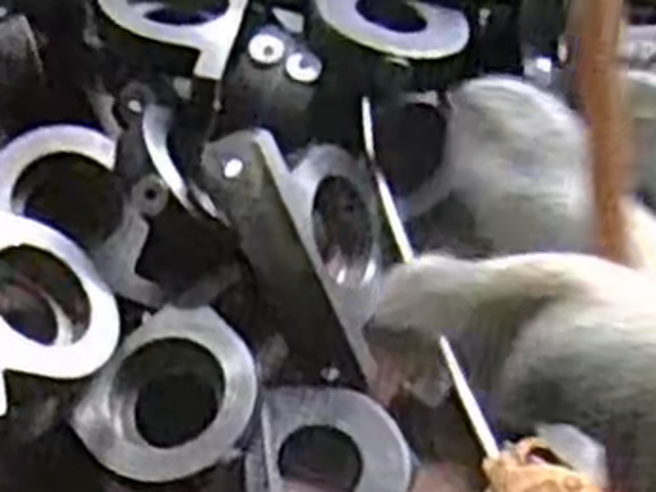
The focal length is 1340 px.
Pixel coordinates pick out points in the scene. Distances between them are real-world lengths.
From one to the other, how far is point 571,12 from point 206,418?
0.304 m

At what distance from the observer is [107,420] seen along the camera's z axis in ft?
2.214

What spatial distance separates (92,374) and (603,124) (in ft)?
1.604

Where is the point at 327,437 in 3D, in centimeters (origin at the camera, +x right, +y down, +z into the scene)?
(-0.1, 10.1, 71.8)

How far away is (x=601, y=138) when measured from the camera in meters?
0.224

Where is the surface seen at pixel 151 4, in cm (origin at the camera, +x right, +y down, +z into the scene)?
(-10.5, -14.4, 78.3)

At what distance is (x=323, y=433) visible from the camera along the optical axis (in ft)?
2.360

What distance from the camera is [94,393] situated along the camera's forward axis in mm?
677

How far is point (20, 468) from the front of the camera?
68.1 centimetres

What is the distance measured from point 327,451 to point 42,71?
0.896 ft

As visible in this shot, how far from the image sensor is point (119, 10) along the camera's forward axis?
0.776 m

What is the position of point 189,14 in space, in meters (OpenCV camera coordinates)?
(-0.082, -0.138, 0.785)

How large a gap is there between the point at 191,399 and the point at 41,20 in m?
0.249

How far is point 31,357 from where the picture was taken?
25.57 inches

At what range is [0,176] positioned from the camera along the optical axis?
0.718 metres

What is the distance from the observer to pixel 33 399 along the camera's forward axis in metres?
0.693

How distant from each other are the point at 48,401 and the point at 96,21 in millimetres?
228
